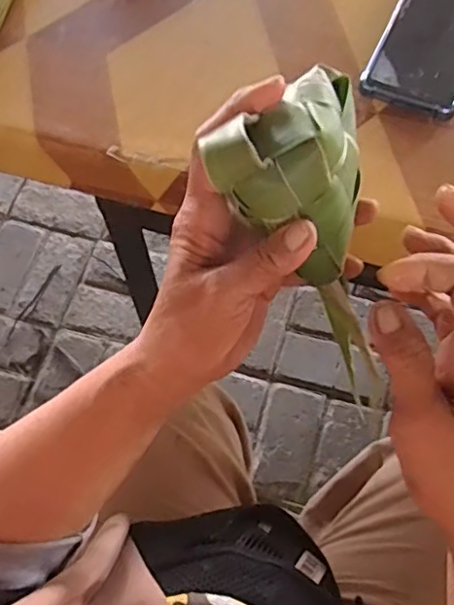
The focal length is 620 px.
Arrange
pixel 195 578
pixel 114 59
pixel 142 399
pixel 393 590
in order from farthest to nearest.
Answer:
pixel 114 59 → pixel 393 590 → pixel 195 578 → pixel 142 399

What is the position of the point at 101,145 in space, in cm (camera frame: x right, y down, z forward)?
(-10.0, -12.5, 49.9)

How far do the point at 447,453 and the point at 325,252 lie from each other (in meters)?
0.11

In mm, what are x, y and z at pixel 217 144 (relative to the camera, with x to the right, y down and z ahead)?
(-4, -59, 232)

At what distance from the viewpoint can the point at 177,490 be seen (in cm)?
56.2

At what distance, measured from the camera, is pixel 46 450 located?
318mm

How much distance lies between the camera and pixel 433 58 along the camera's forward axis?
0.51 meters

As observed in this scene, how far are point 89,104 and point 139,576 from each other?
36.9 cm

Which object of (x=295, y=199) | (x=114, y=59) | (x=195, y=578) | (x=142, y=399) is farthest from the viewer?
(x=114, y=59)

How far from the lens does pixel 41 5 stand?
1.918 feet

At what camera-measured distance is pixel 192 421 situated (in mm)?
578

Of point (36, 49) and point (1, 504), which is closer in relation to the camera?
point (1, 504)

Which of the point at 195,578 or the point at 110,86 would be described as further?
the point at 110,86

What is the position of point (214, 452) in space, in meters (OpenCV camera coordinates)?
(-0.012, 0.142, 0.583)

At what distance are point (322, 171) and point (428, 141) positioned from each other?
0.27 m

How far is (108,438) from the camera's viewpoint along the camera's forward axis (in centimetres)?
31.8

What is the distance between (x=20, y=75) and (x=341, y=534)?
50.2cm

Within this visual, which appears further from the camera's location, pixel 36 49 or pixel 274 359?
pixel 274 359

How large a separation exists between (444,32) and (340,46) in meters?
0.09

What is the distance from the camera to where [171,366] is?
0.972 feet

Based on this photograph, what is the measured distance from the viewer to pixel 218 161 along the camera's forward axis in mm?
232

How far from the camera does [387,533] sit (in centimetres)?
53.8

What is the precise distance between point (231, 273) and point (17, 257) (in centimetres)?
112.7
